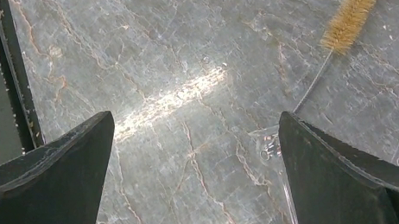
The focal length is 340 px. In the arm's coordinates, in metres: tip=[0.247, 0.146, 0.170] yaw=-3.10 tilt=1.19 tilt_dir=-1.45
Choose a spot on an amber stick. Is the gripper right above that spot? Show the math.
Amber stick: pixel (357, 4)
Going straight down, the gripper lands at: (233, 155)
Offset right in the picture ≈ 0.114 m
Offset up in the picture ≈ 0.120 m
Picture right, in the arm's axes = (cos(yaw), sin(yaw)) = (cos(-3.10), sin(-3.10)) = (-0.999, -0.042)
Picture up, in the arm's axes = (-sin(yaw), cos(yaw)) = (0.042, -0.999)
Move = offset right * picture right + offset up * picture up = 0.114 * (-0.999, -0.042) + 0.120 * (0.042, -0.999) = (-0.109, -0.125) m
Target = tip + move = (0.247, 0.146) + (-0.109, -0.125) = (0.138, 0.021) m
Distance to move = sqrt((-0.109)^2 + (-0.125)^2) = 0.166 m
Lined up (within 0.02 m)? 0.166 >= 0.02, so no
